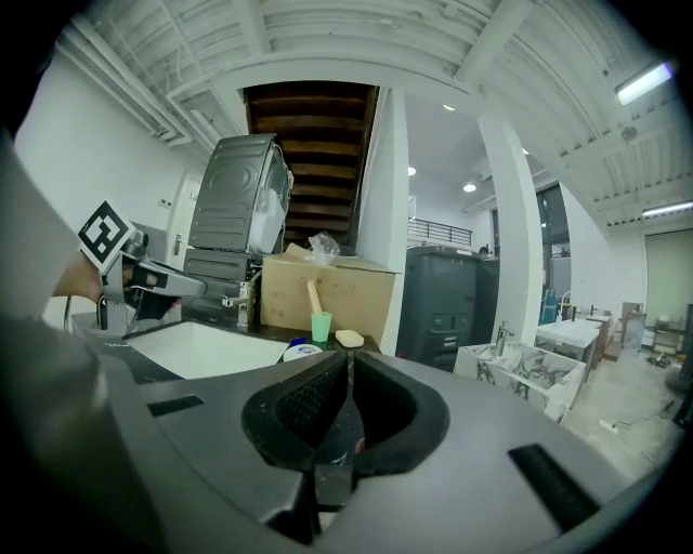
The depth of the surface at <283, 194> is one thousand two hundred twenty-five millimetres.
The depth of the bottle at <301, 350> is three hundred thirty-eight millimetres.
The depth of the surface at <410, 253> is one thousand ninety-three millimetres.
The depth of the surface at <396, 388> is sixty-six millimetres.
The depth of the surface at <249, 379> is sixty-one millimetres.
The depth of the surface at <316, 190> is one thousand nine hundred ninety-seven millimetres.
